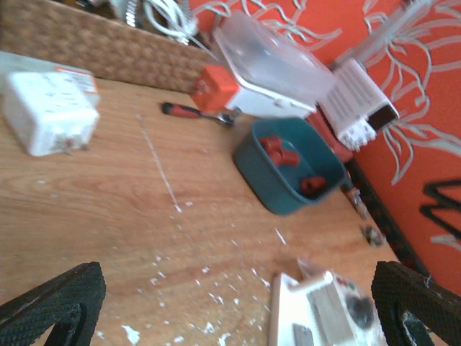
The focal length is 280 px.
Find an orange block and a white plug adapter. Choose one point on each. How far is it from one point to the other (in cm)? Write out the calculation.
Orange block: pixel (215, 88), depth ≈ 46.5 cm
White plug adapter: pixel (52, 118), depth ≈ 24.0 cm
Gap in the image plane ≈ 15.7 cm
Depth gap = 46.5 - 24.0 = 22.5 cm
Total distance = √(gap in the image plane² + depth gap²) = √(15.7² + 22.5²) = 27.4 cm
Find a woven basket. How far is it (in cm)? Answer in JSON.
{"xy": [40, 29], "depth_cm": 29.1}
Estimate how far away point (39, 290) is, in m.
0.070
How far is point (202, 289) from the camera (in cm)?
29.7
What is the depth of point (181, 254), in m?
0.306
